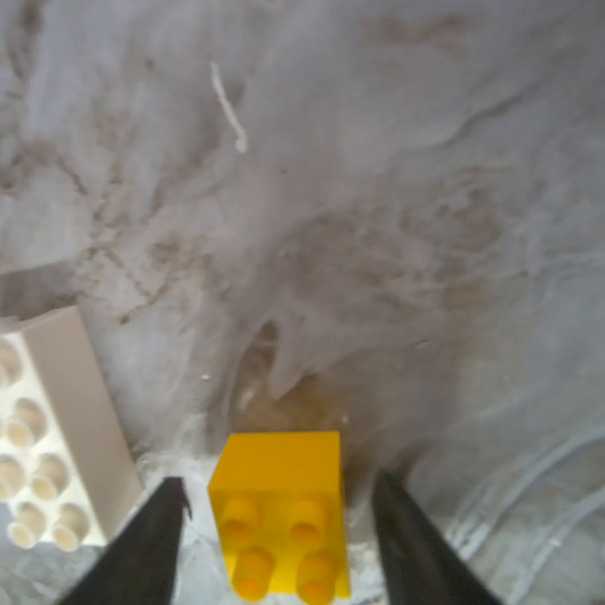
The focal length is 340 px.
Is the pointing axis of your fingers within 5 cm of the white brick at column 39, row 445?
no
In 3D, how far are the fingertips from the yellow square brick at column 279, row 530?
roughly 0.012 m
